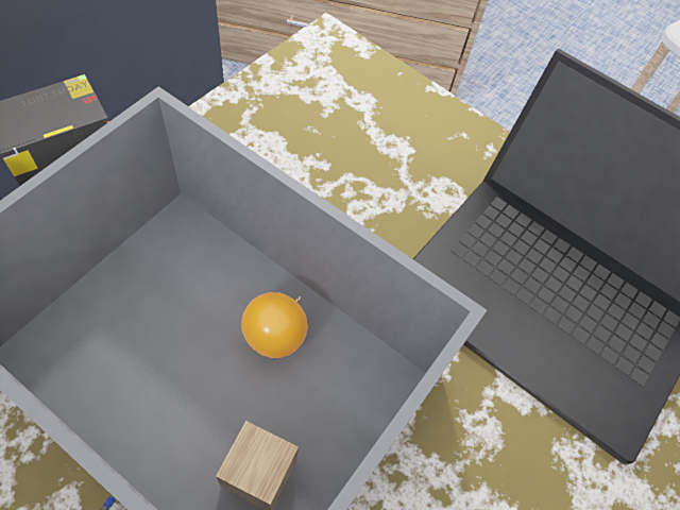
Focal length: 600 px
Give me the range from the camera to pixel 351,247. Round it. Spell it out.
Answer:
Fifty-eight centimetres.
Of the two, pixel 88,130 and pixel 679,285, which one is farther back?
Answer:
Pixel 679,285.
Can you tell how far the cube at pixel 257,466 is from the camera? Round it. Spell it out.
Answer:
Fifty-five centimetres.
Report the point-to-point distance between pixel 446,380 and the cube at pixel 257,466. Round it. Spell it out.
Answer:
Twenty-three centimetres.
